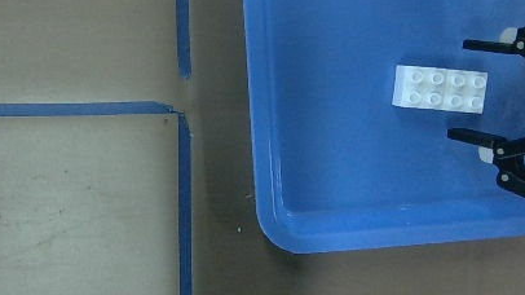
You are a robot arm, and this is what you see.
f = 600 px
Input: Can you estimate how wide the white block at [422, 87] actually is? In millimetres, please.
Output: 31 millimetres.
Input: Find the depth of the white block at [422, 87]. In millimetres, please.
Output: 465 millimetres.
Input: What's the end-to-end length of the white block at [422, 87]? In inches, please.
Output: 2.7 inches.
